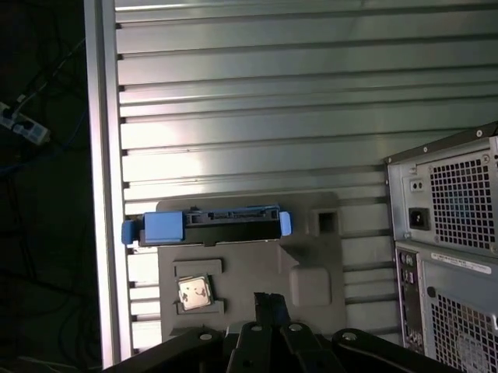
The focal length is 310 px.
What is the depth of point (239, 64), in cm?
38.0
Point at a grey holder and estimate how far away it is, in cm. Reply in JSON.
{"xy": [249, 260], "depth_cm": 36.1}
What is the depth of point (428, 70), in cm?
38.7
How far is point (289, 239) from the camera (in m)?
0.366
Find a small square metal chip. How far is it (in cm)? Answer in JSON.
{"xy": [194, 292], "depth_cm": 34.5}
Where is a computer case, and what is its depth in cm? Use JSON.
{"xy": [451, 232], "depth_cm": 28.9}
